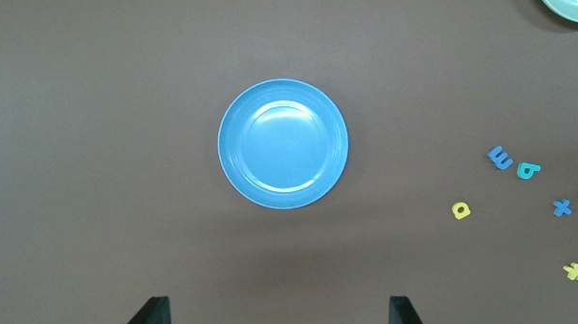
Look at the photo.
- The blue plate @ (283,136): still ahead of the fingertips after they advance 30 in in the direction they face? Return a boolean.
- false
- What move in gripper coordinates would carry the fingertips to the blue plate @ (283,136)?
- left 0.9 in; up 2.8 in; forward 16.7 in
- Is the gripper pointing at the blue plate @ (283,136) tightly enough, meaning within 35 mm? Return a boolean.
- false
